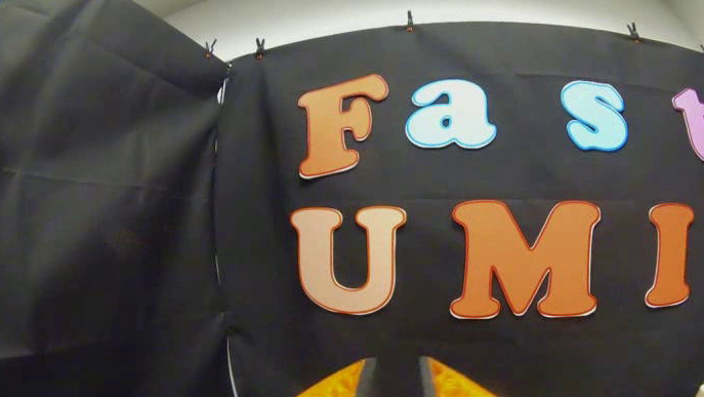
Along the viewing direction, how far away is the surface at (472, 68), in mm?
Roughly 812 millimeters from the viewpoint.

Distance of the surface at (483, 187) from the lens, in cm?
Around 72.1 centimeters.

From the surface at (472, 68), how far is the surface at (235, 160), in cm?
Close to 80.7 centimeters.

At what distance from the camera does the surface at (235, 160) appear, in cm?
105.3 centimeters, roughly.

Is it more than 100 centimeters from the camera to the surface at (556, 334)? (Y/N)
N

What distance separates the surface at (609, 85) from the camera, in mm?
Depth: 654 millimeters.

